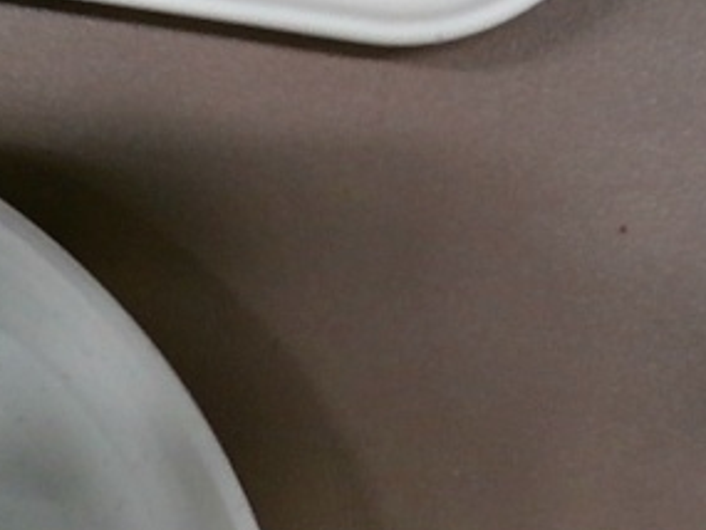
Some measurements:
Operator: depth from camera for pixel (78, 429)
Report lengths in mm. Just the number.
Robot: 166
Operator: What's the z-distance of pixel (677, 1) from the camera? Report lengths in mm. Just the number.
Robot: 149
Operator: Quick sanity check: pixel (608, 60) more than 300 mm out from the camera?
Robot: no
